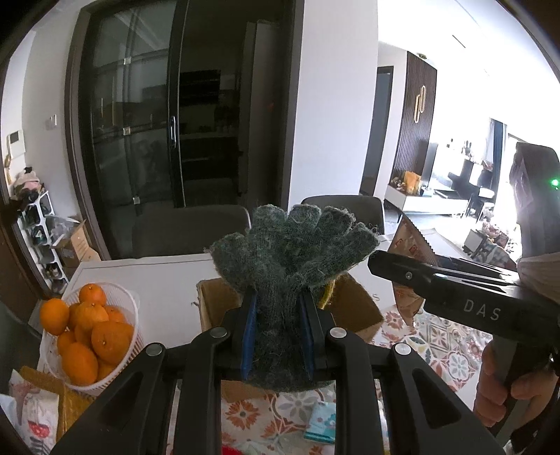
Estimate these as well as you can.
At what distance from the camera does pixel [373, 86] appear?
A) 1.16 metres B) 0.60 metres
A
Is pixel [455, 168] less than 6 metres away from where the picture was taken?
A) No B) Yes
B
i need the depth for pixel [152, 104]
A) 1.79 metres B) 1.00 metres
B
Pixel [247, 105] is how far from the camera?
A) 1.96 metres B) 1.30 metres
B
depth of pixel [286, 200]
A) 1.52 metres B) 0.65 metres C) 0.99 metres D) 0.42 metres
A
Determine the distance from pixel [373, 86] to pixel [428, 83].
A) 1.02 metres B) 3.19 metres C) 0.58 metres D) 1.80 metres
D
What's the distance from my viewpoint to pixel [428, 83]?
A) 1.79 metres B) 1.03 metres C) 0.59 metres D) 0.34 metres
A
